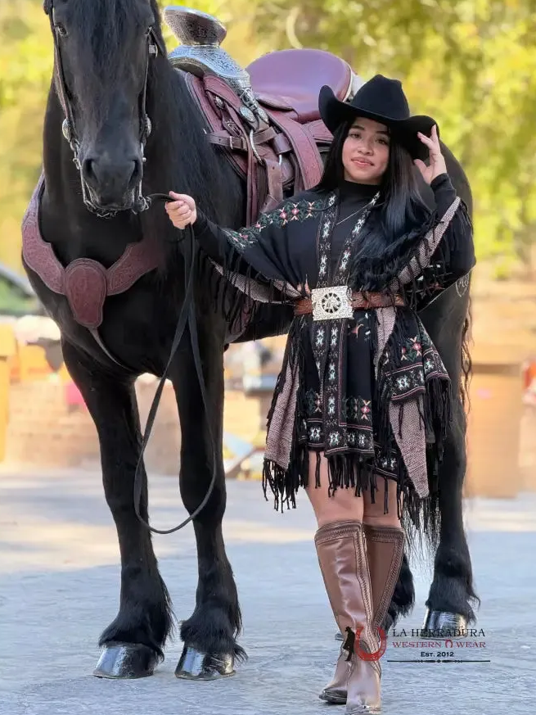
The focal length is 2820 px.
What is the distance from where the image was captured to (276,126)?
11.4 m

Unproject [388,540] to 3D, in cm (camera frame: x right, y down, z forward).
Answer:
(37, 57, 877)

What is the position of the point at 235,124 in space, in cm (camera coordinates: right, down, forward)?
(-12, -87, 1052)

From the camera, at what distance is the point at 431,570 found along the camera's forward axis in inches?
480

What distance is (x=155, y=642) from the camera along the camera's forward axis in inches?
384

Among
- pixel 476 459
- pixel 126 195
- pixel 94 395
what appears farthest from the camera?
pixel 476 459

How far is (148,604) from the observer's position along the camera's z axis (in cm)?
985

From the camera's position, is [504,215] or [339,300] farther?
[504,215]

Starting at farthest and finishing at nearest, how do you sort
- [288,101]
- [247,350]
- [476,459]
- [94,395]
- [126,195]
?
[247,350]
[476,459]
[288,101]
[94,395]
[126,195]

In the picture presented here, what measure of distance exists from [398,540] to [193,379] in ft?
3.64

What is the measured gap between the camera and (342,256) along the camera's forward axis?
28.4 ft

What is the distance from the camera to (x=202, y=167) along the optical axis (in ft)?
32.3

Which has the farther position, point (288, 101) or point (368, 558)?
point (288, 101)

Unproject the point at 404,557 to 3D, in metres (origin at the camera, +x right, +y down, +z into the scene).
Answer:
(0.55, 0.81, 11.43)

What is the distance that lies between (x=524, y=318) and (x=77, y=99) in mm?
39176

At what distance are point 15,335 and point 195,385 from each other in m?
21.1

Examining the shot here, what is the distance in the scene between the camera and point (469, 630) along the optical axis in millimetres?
11142

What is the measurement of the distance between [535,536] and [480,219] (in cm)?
2032

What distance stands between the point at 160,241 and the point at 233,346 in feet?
95.6

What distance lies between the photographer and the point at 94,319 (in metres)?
9.36

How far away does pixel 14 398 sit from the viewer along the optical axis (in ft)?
86.3

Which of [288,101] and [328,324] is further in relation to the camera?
[288,101]

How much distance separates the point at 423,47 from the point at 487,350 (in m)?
11.1
